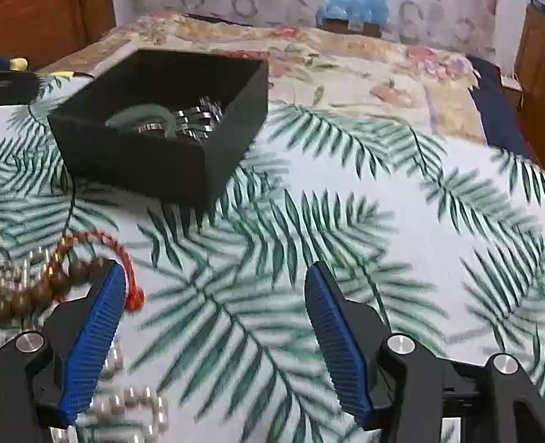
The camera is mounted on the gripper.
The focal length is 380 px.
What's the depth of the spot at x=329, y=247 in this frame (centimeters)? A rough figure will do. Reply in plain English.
Its depth is about 23 cm.

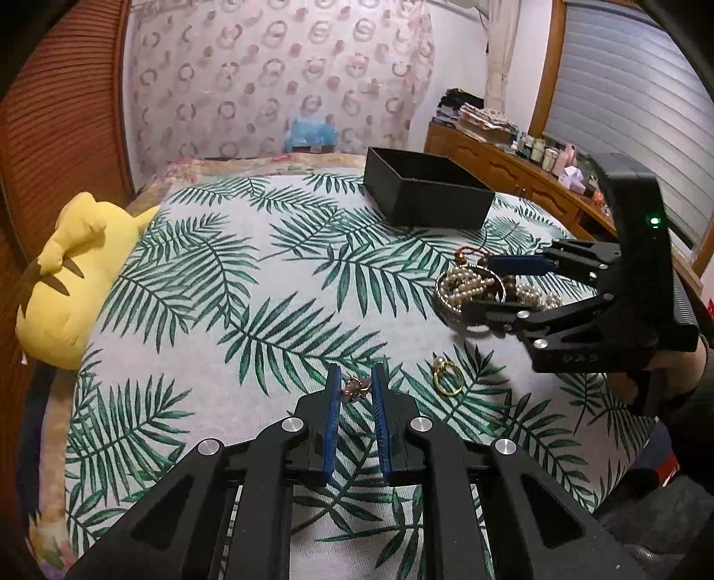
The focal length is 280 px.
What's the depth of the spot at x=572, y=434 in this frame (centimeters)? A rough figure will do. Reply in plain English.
Its depth is about 14 cm.

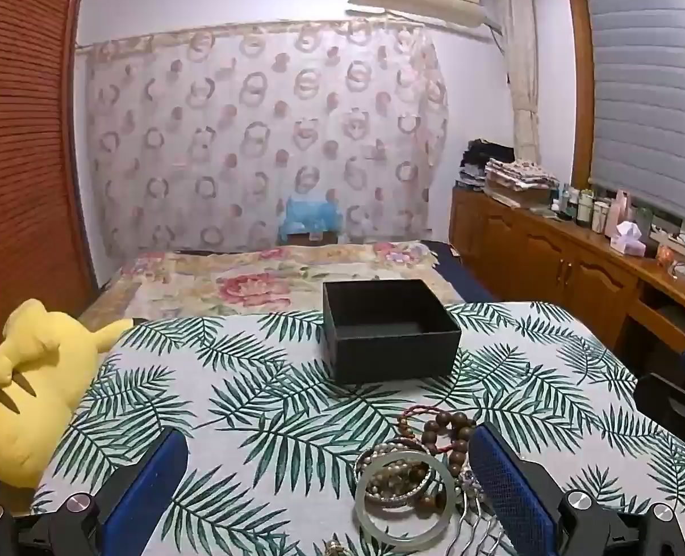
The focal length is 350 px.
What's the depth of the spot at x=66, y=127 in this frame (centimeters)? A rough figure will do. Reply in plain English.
Its depth is about 91 cm.

